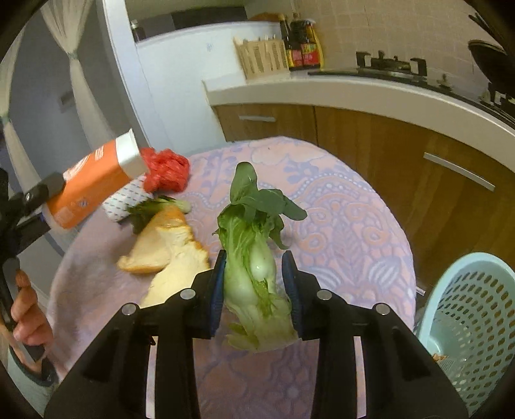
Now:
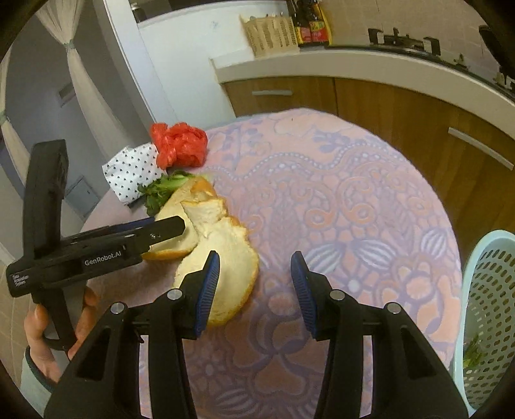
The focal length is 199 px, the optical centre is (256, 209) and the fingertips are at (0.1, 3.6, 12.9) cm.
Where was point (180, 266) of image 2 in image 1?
[154, 280]
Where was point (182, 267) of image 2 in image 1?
[156, 280]
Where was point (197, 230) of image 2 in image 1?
[169, 251]
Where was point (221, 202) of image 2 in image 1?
[189, 229]
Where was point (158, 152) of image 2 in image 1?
[145, 176]
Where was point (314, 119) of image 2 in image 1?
[289, 148]
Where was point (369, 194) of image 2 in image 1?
[325, 224]
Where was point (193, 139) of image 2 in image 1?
[176, 165]
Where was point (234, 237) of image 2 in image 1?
[197, 259]
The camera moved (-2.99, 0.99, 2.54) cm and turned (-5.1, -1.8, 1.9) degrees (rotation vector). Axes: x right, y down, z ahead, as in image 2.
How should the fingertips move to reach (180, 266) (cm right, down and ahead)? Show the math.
Same point in image 1: (154, 280)
Lens distortion: too large to triangulate
Depth ≈ 14.4 cm
Right of the camera ≈ -6.0 cm
Down from the camera ≈ 4.5 cm
From the fingertips = (right, down, depth) - fingertips = (-6.0, 4.5, 14.4) - (0.1, 3.6, 12.9) = (-6.1, 0.9, 1.5) cm
Would the fingertips close on that exact spot? no
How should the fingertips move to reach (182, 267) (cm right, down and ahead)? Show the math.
Same point in image 1: (156, 280)
Lens distortion: too large to triangulate
Depth ≈ 14.3 cm
Right of the camera ≈ -5.8 cm
Down from the camera ≈ 4.4 cm
From the fingertips = (right, down, depth) - fingertips = (-5.8, 4.4, 14.3) - (0.1, 3.6, 12.9) = (-5.9, 0.8, 1.4) cm
Would the fingertips close on that exact spot? no
